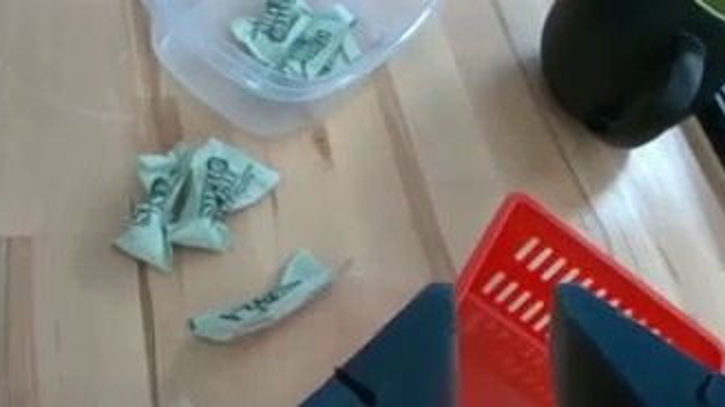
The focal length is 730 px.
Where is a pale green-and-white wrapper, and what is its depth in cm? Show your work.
Position in the image: (306, 279)
Endpoints: (205, 339), (321, 266)
Size in pixels = √((321 − 205)² + (339 − 266)²) = 137 px
Physical size ≈ 5.3 cm
Distance = focal length × physical size / size in pixels = 730 × 5.3 / 137 = 28.2 cm
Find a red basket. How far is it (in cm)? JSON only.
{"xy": [536, 255], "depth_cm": 29.5}
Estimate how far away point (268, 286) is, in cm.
27.9
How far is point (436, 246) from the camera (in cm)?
32.8
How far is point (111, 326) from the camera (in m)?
0.245
